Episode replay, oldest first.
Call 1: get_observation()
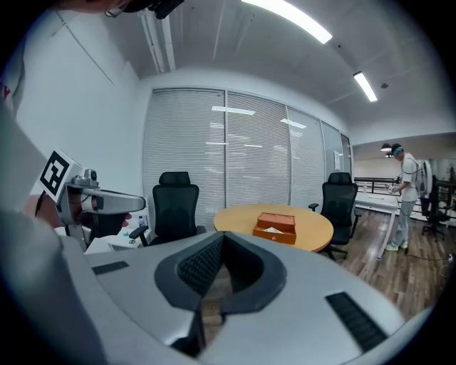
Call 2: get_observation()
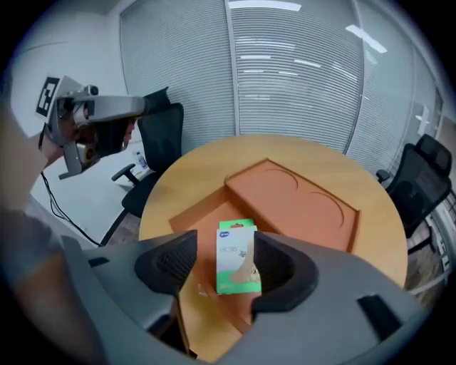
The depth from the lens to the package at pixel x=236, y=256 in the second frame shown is 0.15 m.
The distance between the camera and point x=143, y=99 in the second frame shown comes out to 0.10 m.
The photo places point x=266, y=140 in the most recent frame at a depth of 0.63 m.
